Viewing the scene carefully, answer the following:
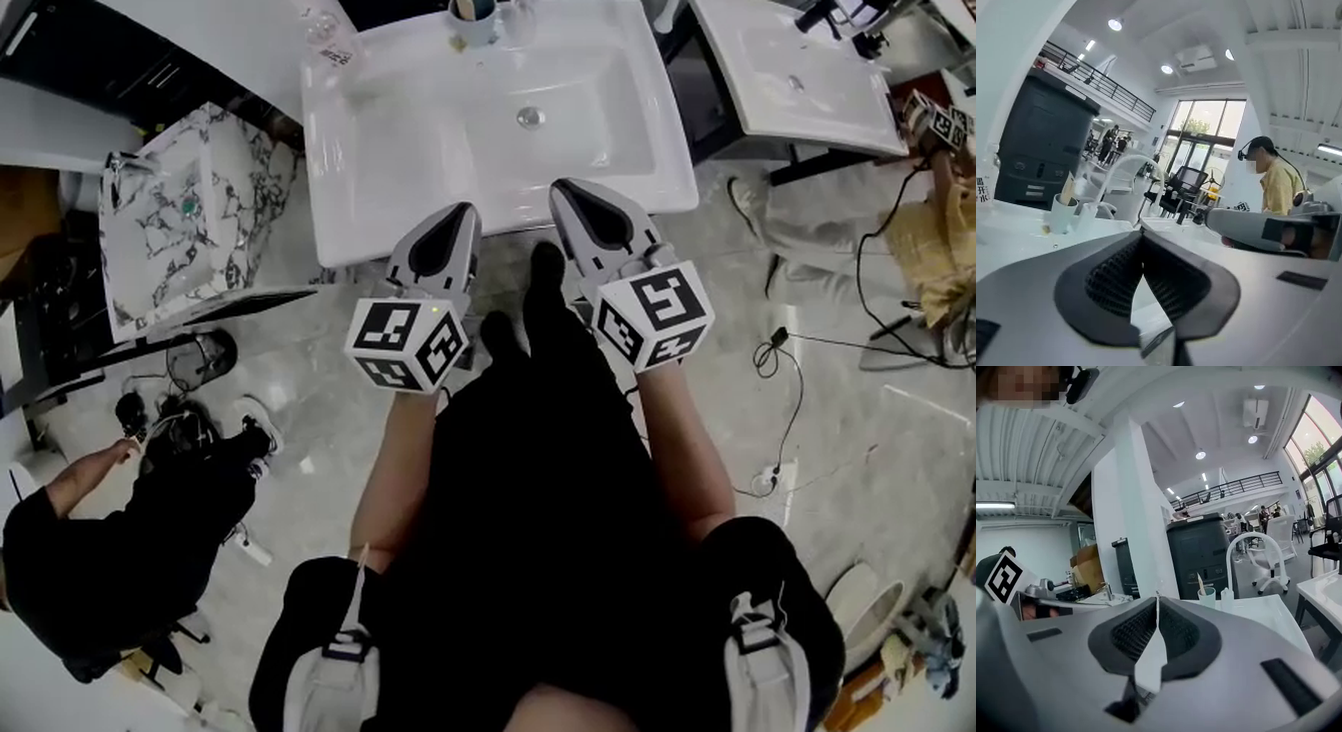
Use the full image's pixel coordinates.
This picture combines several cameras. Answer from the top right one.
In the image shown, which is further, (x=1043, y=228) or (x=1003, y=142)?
(x=1003, y=142)

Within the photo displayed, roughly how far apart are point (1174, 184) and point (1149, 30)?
518.0 cm

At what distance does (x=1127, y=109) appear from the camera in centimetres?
607.8

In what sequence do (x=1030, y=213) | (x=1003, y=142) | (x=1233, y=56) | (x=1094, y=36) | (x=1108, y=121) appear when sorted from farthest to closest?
(x=1108, y=121), (x=1094, y=36), (x=1233, y=56), (x=1003, y=142), (x=1030, y=213)

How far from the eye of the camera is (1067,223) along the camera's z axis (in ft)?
1.485

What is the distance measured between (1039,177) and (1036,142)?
19.7 cm

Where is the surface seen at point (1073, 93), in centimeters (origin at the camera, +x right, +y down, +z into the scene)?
(-41.8, -43.2, 59.5)

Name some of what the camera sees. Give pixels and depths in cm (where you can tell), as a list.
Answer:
- cup (1063, 217): 42.8 cm
- small bottle (983, 189)

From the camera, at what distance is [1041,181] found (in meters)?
0.696

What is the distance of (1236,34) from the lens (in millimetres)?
1060

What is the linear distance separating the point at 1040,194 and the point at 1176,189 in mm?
1730

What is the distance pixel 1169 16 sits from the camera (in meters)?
2.854

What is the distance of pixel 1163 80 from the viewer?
20.176ft

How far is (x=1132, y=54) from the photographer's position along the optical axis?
4.774m

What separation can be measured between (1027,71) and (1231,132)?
18.708 ft

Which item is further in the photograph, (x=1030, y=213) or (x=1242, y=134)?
(x=1242, y=134)

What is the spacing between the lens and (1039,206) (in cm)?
73.8

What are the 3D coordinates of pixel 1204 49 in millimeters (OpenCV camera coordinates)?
(1618, -4289, 3832)
